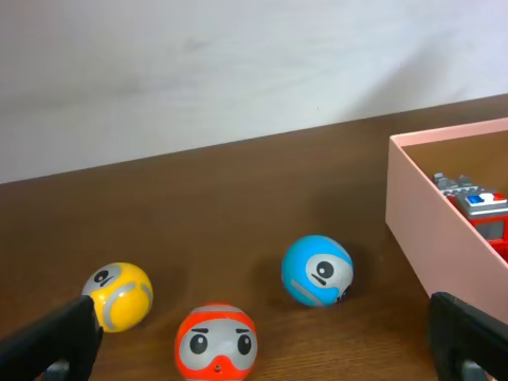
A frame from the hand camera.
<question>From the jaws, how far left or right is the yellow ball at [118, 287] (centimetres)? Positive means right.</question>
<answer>-12</answer>
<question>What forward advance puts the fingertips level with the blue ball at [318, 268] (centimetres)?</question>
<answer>14</answer>
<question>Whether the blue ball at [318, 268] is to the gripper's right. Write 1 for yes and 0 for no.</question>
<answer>1</answer>
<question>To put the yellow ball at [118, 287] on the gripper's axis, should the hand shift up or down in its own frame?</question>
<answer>down</answer>
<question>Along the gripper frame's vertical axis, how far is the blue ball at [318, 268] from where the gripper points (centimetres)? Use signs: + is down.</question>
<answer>10</answer>
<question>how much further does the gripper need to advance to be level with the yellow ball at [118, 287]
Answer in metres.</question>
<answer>0.14</answer>
